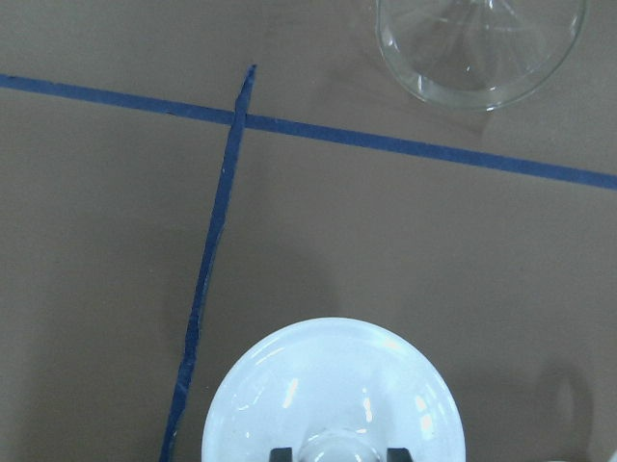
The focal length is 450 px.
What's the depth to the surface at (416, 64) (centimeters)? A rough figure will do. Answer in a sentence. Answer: Looking through the camera, the surface at (416, 64) is about 31 cm away.
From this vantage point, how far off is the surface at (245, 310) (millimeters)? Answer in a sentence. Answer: Looking through the camera, the surface at (245, 310) is about 287 mm away.
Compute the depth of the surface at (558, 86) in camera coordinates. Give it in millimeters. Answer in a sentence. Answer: Looking through the camera, the surface at (558, 86) is about 304 mm away.
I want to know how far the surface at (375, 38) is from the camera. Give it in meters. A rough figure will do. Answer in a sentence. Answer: In this image, the depth of the surface at (375, 38) is roughly 0.31 m.
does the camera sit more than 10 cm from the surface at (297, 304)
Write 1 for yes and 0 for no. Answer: 1
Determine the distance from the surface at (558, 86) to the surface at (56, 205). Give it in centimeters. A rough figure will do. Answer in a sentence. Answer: In the real scene, the surface at (558, 86) and the surface at (56, 205) are separated by 35 cm, point to point.
